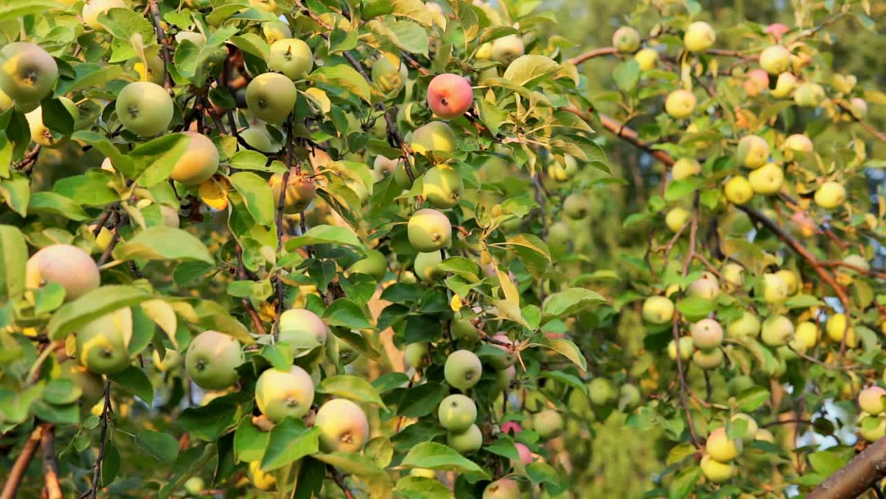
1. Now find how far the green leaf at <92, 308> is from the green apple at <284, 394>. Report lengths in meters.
0.223 m.
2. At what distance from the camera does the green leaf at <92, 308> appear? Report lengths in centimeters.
106.5 cm.
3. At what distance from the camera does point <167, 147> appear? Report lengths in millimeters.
1260 mm.
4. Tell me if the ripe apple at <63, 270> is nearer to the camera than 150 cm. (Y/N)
Y.
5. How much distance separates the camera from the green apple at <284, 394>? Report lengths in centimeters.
122.4 cm.
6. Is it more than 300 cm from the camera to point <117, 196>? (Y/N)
N.
